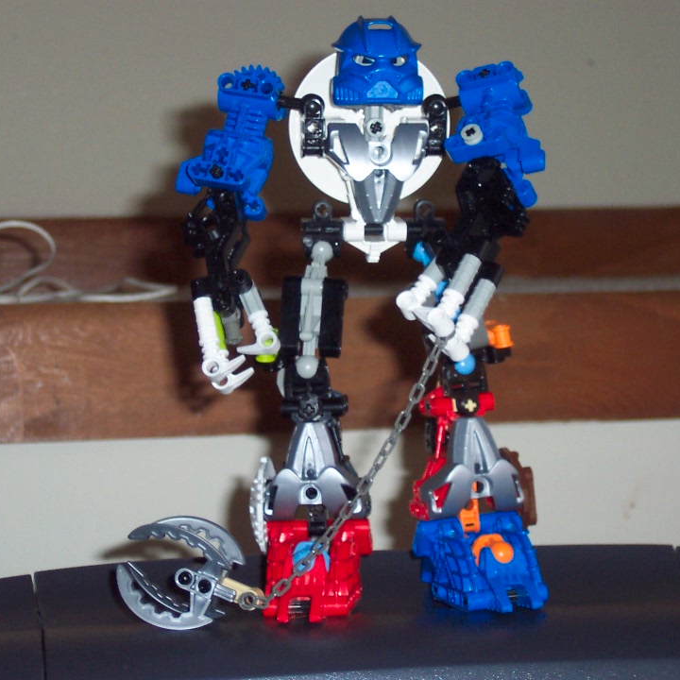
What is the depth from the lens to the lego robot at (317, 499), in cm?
83.2
